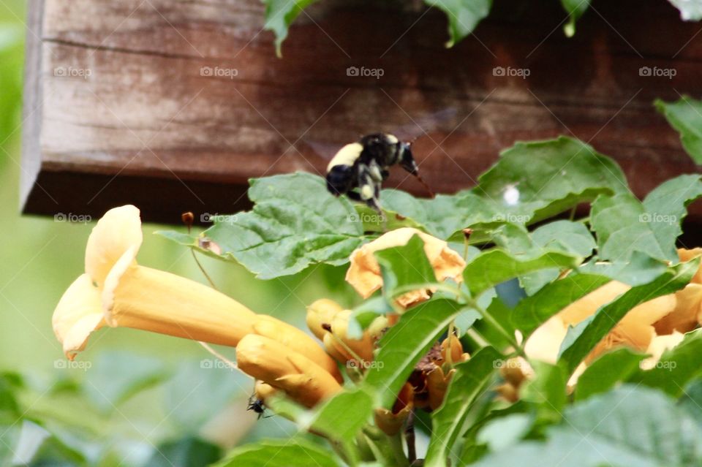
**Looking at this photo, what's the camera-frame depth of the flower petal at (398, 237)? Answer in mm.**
276

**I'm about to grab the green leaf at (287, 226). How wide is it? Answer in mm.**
25

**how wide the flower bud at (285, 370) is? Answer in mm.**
9

